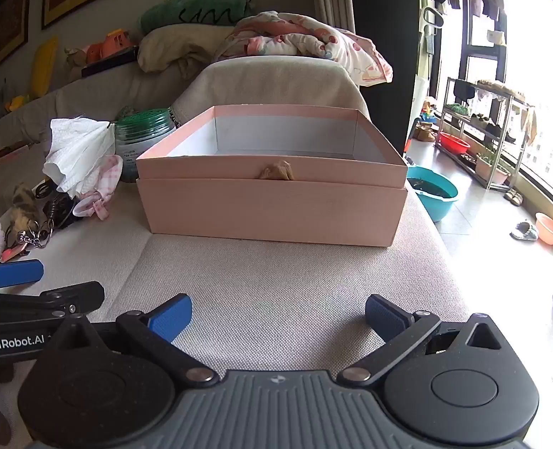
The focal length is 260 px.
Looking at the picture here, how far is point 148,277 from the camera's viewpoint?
0.169 m

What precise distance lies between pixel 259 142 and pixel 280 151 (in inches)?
1.21

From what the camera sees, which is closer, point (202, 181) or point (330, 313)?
point (330, 313)

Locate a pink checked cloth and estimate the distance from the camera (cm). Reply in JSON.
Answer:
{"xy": [103, 186], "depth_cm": 22.3}

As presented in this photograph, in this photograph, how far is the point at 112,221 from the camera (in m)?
0.226

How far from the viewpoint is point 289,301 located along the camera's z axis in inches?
6.15

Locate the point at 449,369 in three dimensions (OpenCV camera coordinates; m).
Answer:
(0.044, 0.037, 0.049)

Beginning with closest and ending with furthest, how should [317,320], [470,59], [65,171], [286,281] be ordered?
[317,320] → [286,281] → [65,171] → [470,59]

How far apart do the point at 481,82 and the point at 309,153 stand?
2201mm

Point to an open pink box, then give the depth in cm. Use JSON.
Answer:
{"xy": [274, 210], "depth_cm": 18.5}

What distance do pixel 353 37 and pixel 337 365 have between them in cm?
69.3

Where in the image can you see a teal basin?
[434, 193]

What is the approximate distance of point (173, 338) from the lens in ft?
0.341

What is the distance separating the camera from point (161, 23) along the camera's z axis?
2.534 feet

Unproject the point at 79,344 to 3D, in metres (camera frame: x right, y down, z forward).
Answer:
(-0.066, 0.039, 0.064)

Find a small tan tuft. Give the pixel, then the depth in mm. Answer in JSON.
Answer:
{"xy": [276, 170], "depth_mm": 167}

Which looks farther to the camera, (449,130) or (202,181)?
(449,130)

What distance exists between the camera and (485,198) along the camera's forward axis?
1427 millimetres

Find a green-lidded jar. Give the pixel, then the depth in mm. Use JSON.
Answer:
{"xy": [140, 142], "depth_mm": 238}

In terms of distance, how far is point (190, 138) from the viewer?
266 mm

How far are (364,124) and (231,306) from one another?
0.244 metres

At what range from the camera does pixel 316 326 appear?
14.1 centimetres

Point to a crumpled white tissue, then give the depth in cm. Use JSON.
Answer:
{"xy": [79, 149], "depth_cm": 21.8}
